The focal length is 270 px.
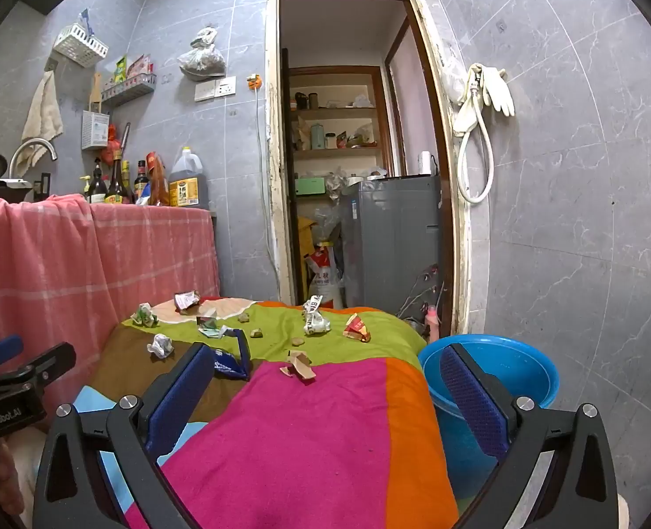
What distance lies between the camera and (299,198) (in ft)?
6.679

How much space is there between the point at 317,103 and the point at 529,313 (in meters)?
2.214

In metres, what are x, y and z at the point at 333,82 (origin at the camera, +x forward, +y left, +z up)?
(2.034, -0.072, 1.643)

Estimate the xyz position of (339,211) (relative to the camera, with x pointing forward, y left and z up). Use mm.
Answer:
(1769, -95, 352)

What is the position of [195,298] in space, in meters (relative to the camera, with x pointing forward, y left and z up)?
(0.463, 0.242, -0.063)

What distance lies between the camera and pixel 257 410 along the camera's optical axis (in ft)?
0.780

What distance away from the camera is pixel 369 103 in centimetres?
202.3

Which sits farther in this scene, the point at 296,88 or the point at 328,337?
the point at 296,88

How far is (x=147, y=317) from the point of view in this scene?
14.50 inches

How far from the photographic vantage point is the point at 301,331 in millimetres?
468

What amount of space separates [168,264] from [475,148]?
3.680 feet

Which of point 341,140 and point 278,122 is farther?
point 341,140

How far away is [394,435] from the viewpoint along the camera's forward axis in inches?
8.10

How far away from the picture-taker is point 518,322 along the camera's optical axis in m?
0.780

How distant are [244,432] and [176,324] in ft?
0.941

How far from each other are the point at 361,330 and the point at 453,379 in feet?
1.076

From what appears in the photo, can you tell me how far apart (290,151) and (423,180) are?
972 mm

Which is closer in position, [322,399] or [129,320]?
[322,399]

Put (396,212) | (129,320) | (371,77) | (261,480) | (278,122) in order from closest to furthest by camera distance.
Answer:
(261,480)
(129,320)
(278,122)
(396,212)
(371,77)

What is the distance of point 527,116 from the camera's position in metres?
0.587

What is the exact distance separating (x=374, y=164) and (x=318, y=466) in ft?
7.575

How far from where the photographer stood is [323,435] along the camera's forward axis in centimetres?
20.1

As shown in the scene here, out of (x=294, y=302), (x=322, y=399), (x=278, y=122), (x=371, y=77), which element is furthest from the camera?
(x=371, y=77)
